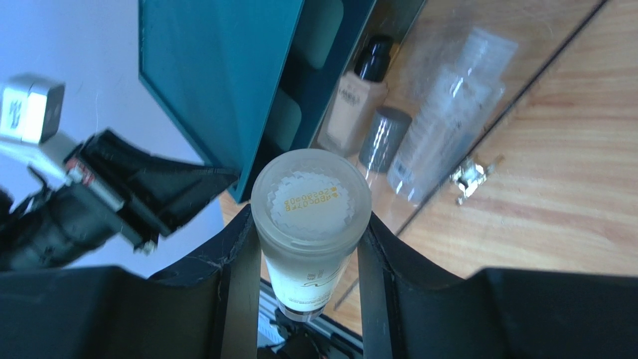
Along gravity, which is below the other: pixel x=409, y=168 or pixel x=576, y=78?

Pixel x=576, y=78.

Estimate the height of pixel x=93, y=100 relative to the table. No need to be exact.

About 7 inches.

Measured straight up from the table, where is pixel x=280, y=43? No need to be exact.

About 6 inches.

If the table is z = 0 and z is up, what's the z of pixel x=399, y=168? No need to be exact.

About 5 inches.

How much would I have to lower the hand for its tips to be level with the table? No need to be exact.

About 9 inches.

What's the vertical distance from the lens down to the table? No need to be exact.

About 13 inches.

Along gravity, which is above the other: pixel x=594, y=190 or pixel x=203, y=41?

Pixel x=203, y=41.

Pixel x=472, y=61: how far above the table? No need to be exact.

About 4 inches.

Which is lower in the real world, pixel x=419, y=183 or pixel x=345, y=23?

Pixel x=345, y=23.

